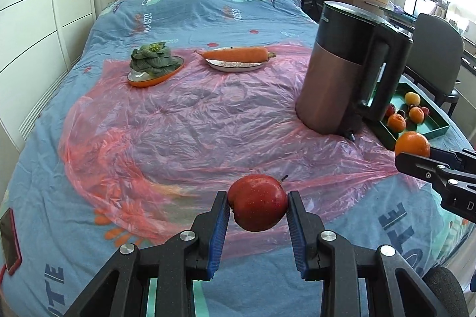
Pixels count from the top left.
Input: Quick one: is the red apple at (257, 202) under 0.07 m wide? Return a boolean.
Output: True
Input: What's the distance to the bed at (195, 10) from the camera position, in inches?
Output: About 37.2 in.
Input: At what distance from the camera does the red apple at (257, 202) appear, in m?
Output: About 0.102 m.
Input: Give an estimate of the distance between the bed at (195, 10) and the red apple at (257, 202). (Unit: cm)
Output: About 120.8 cm.
